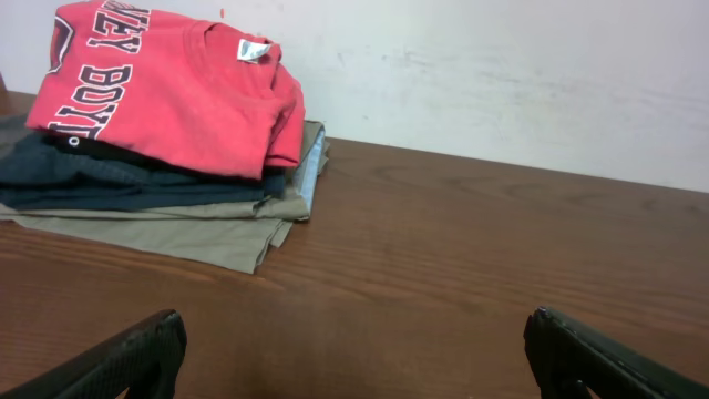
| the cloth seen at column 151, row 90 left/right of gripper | left |
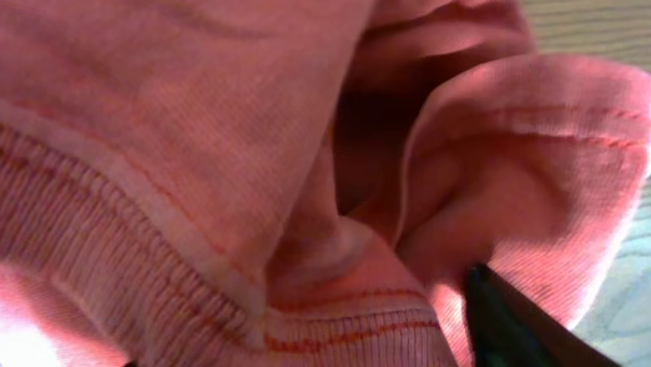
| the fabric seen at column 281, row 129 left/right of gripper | left |
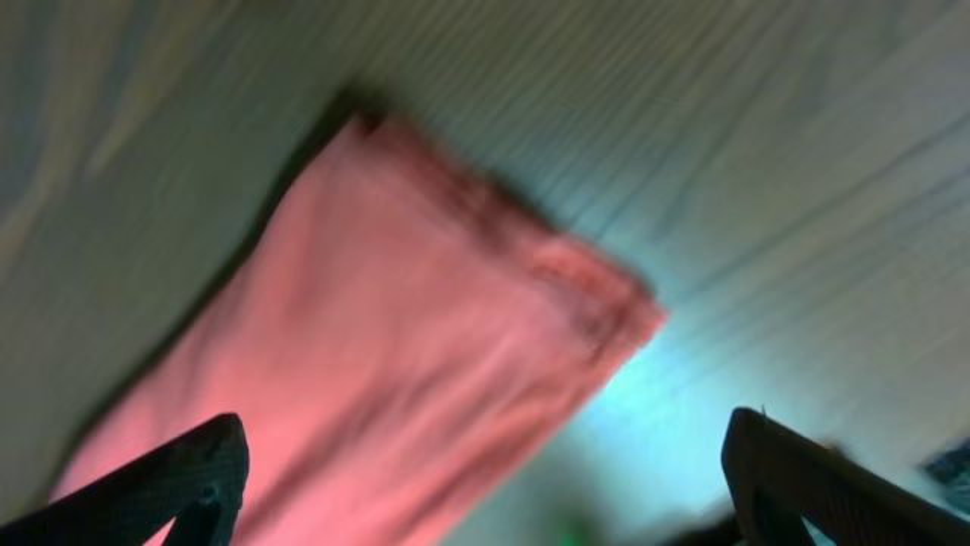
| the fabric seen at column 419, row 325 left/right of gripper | left |
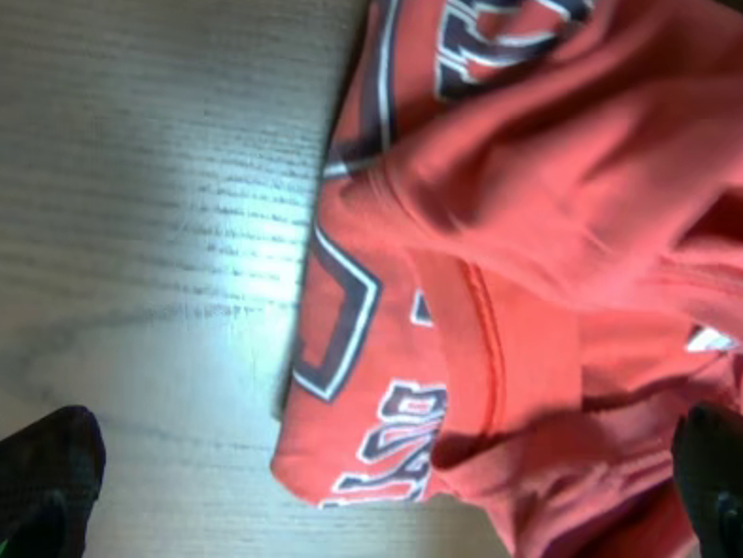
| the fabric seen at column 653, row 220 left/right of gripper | right |
